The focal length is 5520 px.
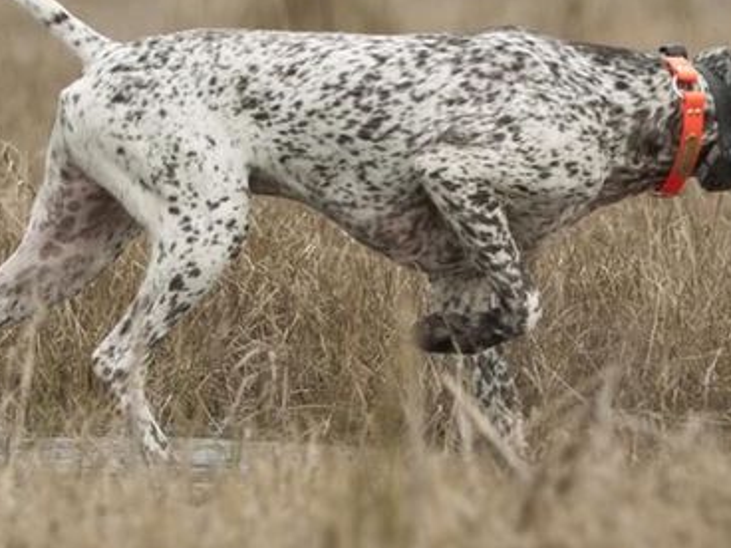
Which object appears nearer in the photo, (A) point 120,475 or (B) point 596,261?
(A) point 120,475

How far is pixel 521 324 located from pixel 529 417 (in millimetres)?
680

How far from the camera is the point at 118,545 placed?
31.1 feet

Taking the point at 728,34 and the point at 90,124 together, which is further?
the point at 728,34

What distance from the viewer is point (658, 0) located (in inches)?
1388

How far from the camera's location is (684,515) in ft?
30.6

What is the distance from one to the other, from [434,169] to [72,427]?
1.23 metres

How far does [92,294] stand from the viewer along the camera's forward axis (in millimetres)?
14547

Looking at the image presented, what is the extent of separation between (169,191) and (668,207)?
368 cm

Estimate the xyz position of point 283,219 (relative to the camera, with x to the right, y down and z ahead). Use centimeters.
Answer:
(-23, -15, 1516)

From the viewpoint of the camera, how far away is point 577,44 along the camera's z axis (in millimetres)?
12868

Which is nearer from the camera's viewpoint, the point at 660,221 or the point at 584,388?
the point at 584,388

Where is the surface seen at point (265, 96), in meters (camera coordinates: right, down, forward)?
(-0.22, -0.40, 12.34)

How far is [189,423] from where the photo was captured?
535 inches

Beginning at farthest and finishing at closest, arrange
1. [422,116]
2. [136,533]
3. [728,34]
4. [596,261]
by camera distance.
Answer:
1. [728,34]
2. [596,261]
3. [422,116]
4. [136,533]

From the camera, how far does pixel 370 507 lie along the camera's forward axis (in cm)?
939

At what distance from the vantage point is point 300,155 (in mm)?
12375

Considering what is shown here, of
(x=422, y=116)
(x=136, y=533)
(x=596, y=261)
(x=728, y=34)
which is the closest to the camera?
(x=136, y=533)

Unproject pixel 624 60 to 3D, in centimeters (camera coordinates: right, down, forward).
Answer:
(60, -49, 1274)

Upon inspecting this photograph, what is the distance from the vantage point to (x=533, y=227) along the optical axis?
41.5 ft

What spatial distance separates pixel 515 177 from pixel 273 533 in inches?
106

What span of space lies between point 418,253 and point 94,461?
126 cm

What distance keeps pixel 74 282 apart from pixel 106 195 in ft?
0.87
